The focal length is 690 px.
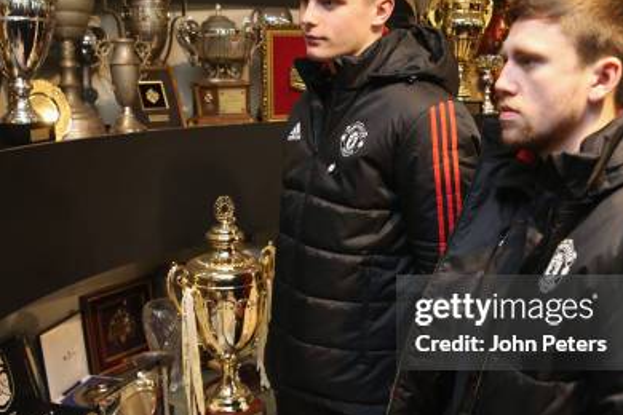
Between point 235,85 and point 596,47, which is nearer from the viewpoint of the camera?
point 596,47

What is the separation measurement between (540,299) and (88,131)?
1.22 m

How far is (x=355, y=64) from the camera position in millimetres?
1417

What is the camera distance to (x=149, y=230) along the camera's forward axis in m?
1.78

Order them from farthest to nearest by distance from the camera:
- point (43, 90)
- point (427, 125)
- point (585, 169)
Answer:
point (43, 90), point (427, 125), point (585, 169)

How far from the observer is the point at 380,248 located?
4.59ft

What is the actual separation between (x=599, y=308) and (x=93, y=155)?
112 centimetres

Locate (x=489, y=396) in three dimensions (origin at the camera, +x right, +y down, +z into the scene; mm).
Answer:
(245, 260, 951)

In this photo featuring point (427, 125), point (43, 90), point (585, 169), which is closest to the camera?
point (585, 169)

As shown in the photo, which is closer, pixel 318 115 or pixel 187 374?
pixel 318 115

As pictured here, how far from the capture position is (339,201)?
141cm

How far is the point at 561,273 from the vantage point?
2.93 ft

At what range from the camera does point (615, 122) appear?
89 cm

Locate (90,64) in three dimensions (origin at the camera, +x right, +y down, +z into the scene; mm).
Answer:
(-606, -392, 1898)

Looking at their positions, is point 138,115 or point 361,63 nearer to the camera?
point 361,63

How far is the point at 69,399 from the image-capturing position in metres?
1.92

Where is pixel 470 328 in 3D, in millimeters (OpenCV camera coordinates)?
(241, 183, 1048)

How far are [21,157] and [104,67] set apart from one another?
35.1 inches

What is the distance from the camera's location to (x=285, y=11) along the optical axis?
2451 millimetres

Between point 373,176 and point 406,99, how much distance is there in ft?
0.55

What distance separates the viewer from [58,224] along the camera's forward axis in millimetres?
1442

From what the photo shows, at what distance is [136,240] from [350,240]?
2.02 feet

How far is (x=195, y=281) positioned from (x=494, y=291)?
1.06m
